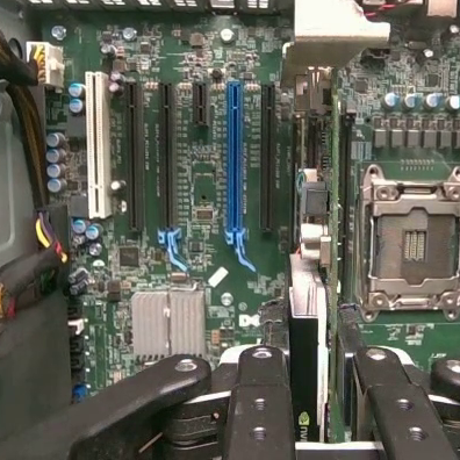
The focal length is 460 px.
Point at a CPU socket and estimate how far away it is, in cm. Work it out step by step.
Location: (412, 234)
Edges: (410, 309), (414, 181)
Apparent size = √((414 − 410)² + (309 − 181)²) = 128 px
Physical size ≈ 8.3 cm
Distance from the camera = focal length × physical size / apparent size = 460 × 8.3 / 128 = 29.8 cm
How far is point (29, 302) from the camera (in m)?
0.239
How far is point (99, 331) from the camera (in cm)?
28.9
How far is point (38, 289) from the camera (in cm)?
24.7
